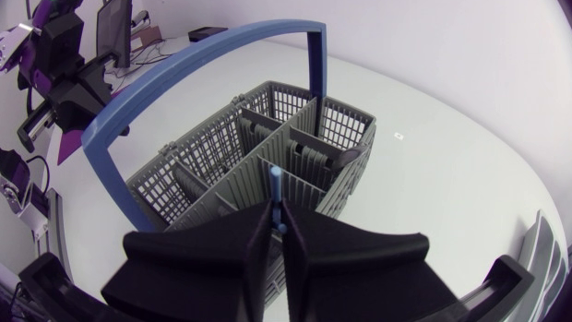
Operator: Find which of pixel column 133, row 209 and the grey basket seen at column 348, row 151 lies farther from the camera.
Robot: The grey basket seen at column 348, row 151
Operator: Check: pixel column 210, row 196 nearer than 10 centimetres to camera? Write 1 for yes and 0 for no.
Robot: 0
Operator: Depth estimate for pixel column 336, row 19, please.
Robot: ~0.549 metres
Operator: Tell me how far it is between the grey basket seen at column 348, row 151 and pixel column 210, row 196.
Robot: ~0.118 metres
